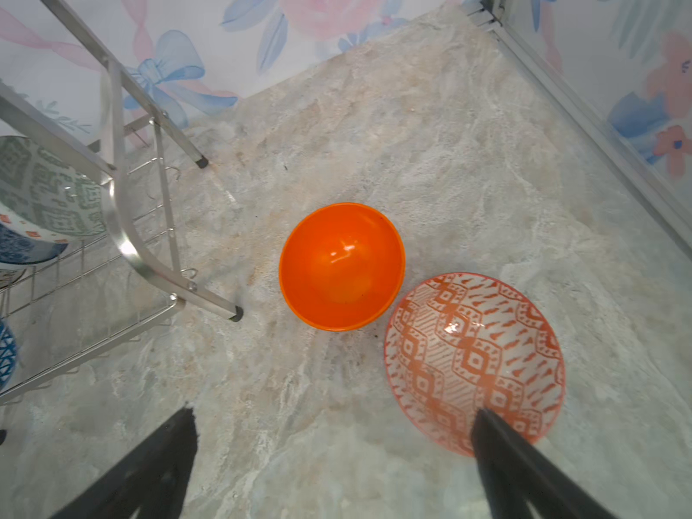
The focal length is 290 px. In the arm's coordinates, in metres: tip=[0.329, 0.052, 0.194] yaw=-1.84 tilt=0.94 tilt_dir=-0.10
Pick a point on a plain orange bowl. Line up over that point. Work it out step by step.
Plain orange bowl: at (341, 265)
Going straight down, the gripper lands at: (388, 417)
Error right in the picture ≈ -0.035 m
Error up in the picture ≈ 0.128 m
Picture right, in the arm's axes = (cos(yaw), sin(yaw)) = (cos(-1.84), sin(-1.84)) = (-0.266, -0.964)
Picture up, in the arm's axes = (-sin(yaw), cos(yaw)) = (0.964, -0.266)
Move = error right · picture right + error up · picture up = -0.035 · (-0.266, -0.964) + 0.128 · (0.964, -0.266) = (0.133, 0.000) m
New position = tip + move = (0.329, 0.052) + (0.133, 0.000) = (0.462, 0.052) m
Distance to move = √(0.133² + 0.000²) = 0.133 m
Lined up already (within 0.02 m)? 0.133 ≥ 0.02, so no
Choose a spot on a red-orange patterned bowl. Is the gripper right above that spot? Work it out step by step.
Red-orange patterned bowl: at (474, 360)
Going straight down, the gripper lands at: (388, 417)
Error right in the picture ≈ 0.078 m
Error up in the picture ≈ 0.042 m
Picture right, in the arm's axes = (cos(yaw), sin(yaw)) = (cos(-1.84), sin(-1.84)) = (-0.266, -0.964)
Picture up, in the arm's axes = (-sin(yaw), cos(yaw)) = (0.964, -0.266)
Move = error right · picture right + error up · picture up = 0.078 · (-0.266, -0.964) + 0.042 · (0.964, -0.266) = (0.020, -0.086) m
New position = tip + move = (0.329, 0.052) + (0.020, -0.086) = (0.349, -0.034) m
Distance to move = √(0.020² + (-0.086)²) = 0.088 m
Lined up (within 0.02 m)? 0.088 ≥ 0.02, so no
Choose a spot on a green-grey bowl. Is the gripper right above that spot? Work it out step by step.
Green-grey bowl: at (40, 189)
Going straight down, the gripper lands at: (388, 417)
Error right in the picture ≈ -0.378 m
Error up in the picture ≈ 0.221 m
Picture right, in the arm's axes = (cos(yaw), sin(yaw)) = (cos(-1.84), sin(-1.84)) = (-0.266, -0.964)
Picture up, in the arm's axes = (-sin(yaw), cos(yaw)) = (0.964, -0.266)
Move = error right · picture right + error up · picture up = -0.378 · (-0.266, -0.964) + 0.221 · (0.964, -0.266) = (0.314, 0.306) m
New position = tip + move = (0.329, 0.052) + (0.314, 0.306) = (0.643, 0.358) m
Distance to move = √(0.314² + 0.306²) = 0.438 m
Lined up (within 0.02 m)? 0.438 ≥ 0.02, so no
